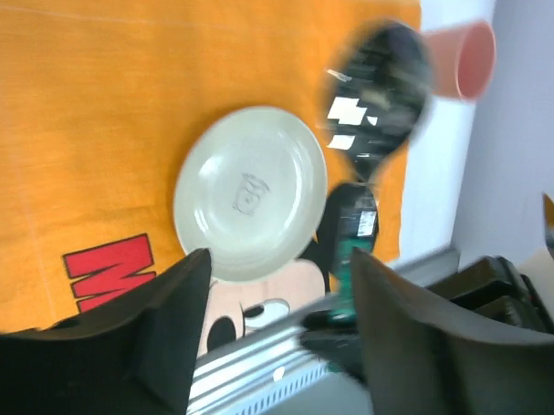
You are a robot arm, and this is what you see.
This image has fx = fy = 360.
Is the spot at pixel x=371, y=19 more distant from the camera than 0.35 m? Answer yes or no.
Yes.
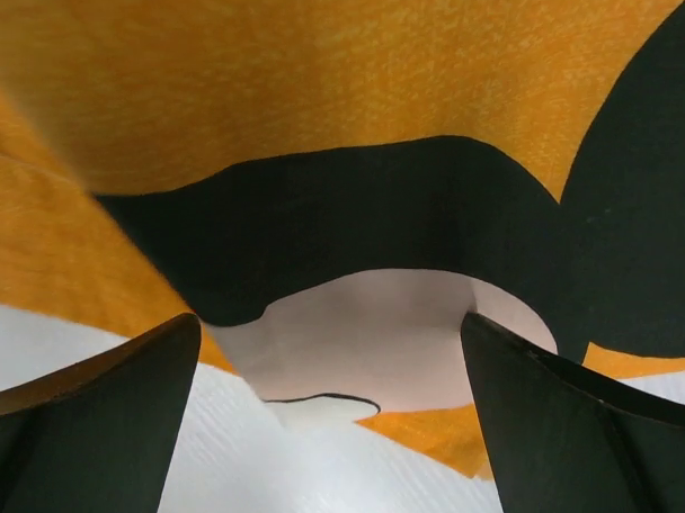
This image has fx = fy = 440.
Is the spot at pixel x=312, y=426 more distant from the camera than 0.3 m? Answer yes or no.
No.
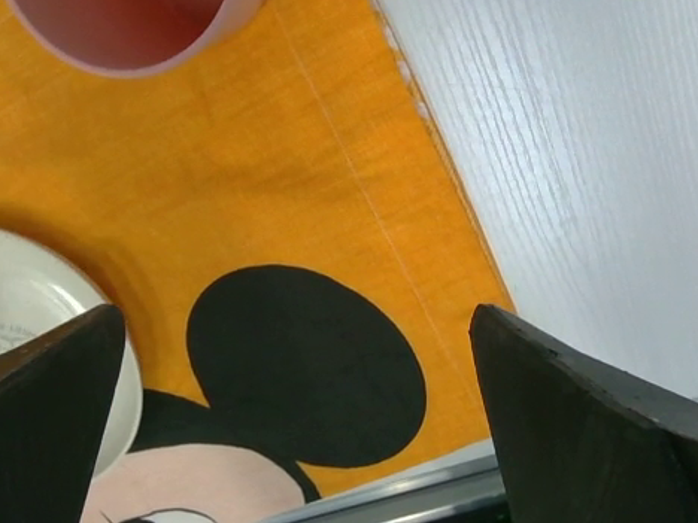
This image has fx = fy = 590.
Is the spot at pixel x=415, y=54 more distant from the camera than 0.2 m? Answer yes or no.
Yes.
